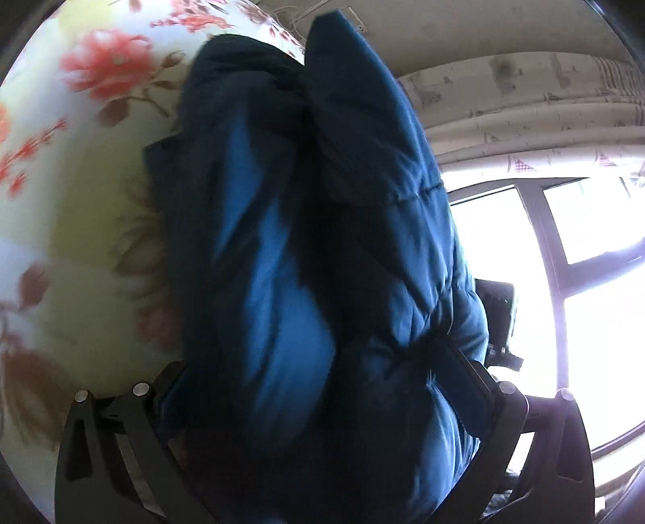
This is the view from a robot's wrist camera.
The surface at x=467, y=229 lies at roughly 110.1 centimetres from the camera.
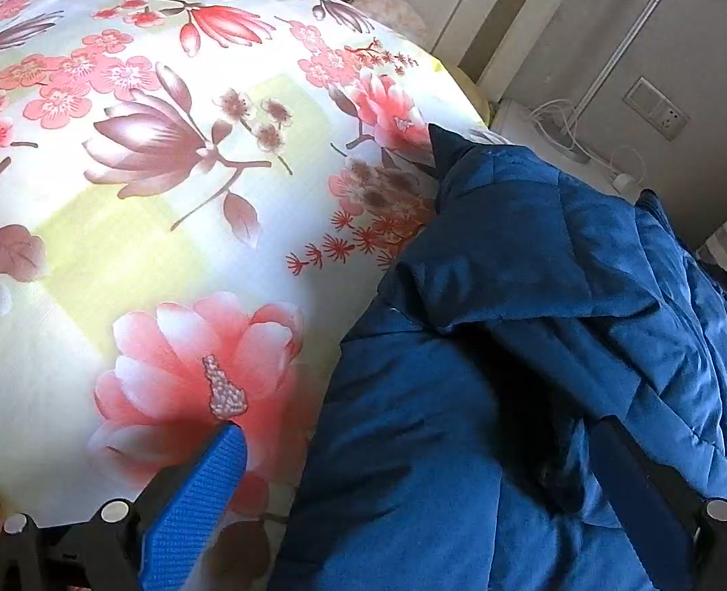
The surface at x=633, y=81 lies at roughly 75.4 centimetres from the camera.
